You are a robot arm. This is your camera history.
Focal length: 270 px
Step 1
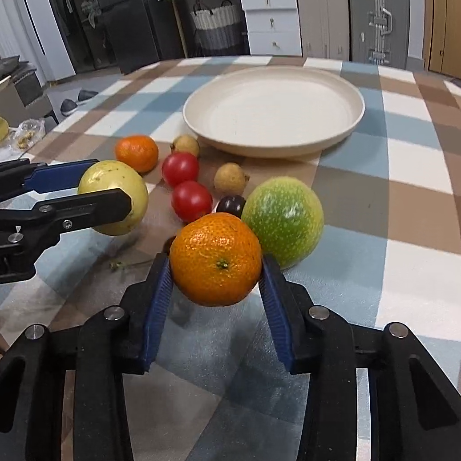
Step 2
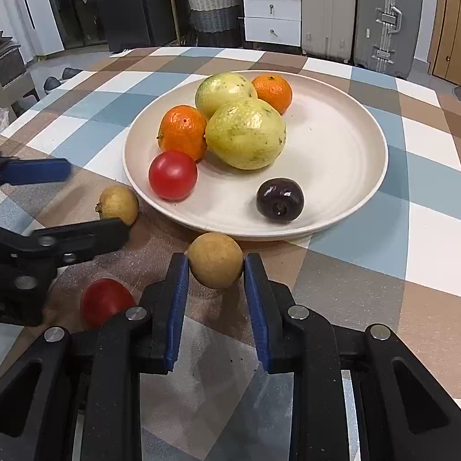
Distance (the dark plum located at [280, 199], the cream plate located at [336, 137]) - 11.1 centimetres
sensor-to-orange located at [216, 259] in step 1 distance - 11.1 centimetres
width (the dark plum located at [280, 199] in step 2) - 3.0 centimetres
